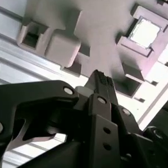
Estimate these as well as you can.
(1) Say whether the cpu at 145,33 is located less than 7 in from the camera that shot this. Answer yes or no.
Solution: No.
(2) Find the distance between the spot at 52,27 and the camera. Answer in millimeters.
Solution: Roughly 349 mm.
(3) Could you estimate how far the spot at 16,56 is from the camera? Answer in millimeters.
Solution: Roughly 379 mm.
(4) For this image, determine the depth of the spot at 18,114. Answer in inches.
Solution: Roughly 3.7 in.
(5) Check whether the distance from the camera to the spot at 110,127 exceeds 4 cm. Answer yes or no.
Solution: Yes.
